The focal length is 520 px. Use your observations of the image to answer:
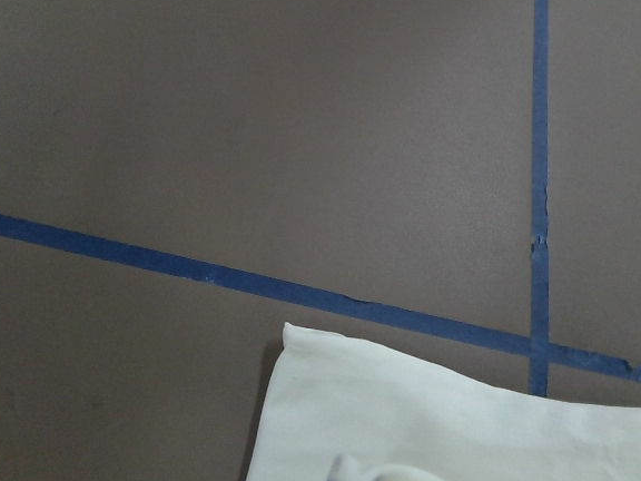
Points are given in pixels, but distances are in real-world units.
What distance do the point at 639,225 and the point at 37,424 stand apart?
0.323m

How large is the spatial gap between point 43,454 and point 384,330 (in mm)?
154

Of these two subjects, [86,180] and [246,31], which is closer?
[86,180]

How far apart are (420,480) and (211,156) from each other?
18.2 cm

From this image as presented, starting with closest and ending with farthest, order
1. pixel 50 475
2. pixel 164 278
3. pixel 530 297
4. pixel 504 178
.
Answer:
pixel 50 475
pixel 164 278
pixel 530 297
pixel 504 178

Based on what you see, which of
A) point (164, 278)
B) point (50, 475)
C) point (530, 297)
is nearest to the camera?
point (50, 475)

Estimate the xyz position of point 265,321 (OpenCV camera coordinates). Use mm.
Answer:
(-26, 38, 242)

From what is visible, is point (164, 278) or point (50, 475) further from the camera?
point (164, 278)

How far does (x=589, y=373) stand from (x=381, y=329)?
0.354 ft

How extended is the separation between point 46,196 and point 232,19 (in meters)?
0.147

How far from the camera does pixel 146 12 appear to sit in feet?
0.975

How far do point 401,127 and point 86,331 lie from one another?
19.4cm

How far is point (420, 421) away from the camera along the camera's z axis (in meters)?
0.230

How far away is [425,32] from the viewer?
32.4 cm

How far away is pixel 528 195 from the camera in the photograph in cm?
29.2

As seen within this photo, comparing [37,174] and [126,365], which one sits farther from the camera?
[37,174]

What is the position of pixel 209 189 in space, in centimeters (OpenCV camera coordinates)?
(-5.6, -2.6, 26.2)

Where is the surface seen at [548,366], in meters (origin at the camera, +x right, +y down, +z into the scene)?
(0.112, 0.062, 0.256)

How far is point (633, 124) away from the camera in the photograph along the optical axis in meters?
0.327

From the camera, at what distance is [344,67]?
0.304 m

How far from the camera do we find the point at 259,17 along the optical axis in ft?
1.013

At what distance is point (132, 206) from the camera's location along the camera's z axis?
0.252 m

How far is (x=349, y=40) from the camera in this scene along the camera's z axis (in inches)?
12.30
